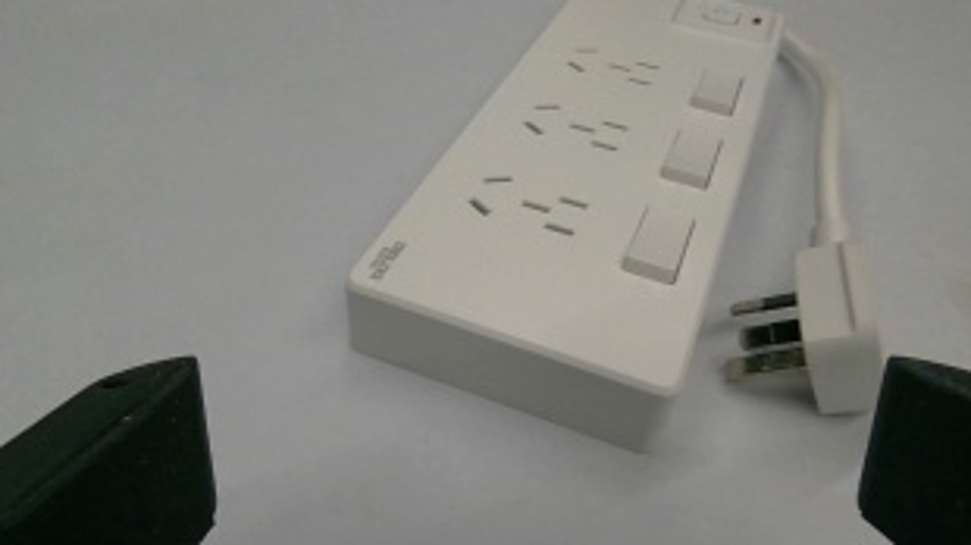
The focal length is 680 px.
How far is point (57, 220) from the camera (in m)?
0.21
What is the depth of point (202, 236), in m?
0.21
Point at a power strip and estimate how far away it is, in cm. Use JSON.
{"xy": [530, 280], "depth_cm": 17.3}
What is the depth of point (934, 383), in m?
0.08
